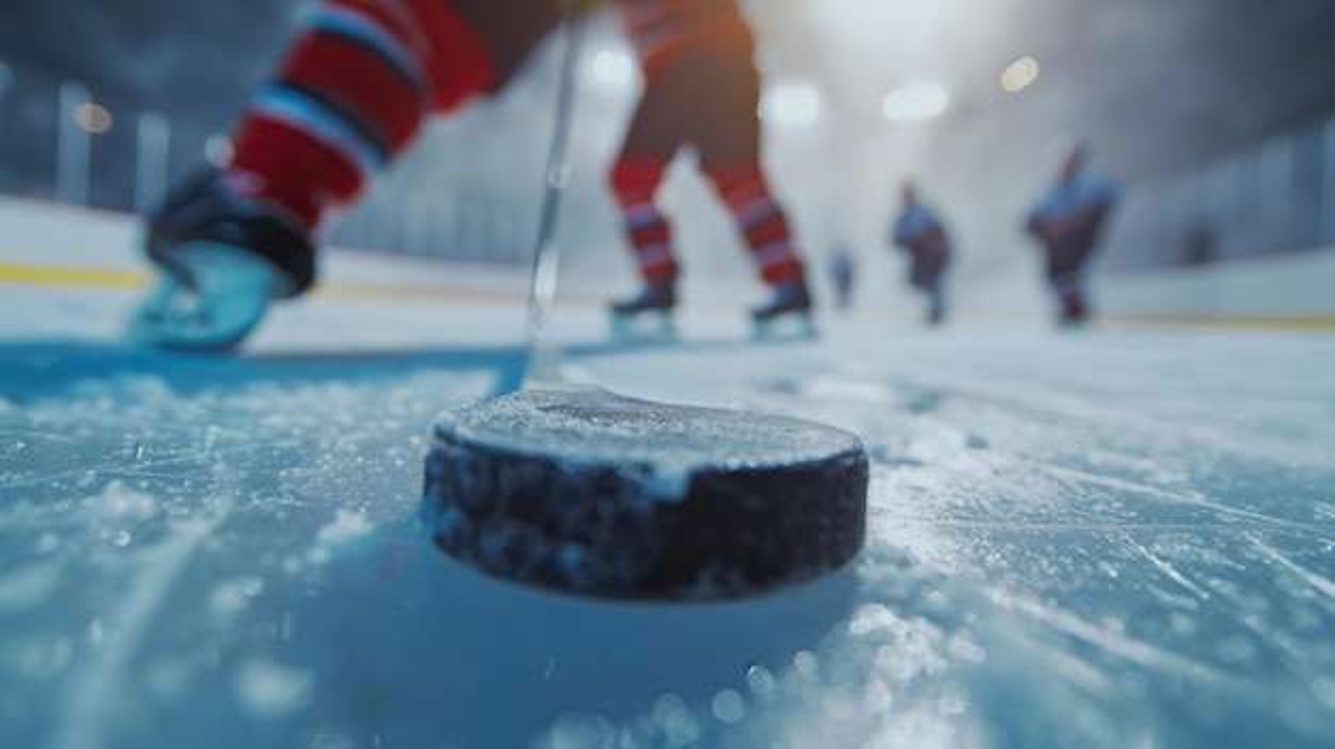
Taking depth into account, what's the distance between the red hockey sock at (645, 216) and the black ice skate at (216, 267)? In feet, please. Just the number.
5.3
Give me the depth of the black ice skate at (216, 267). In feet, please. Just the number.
4.3
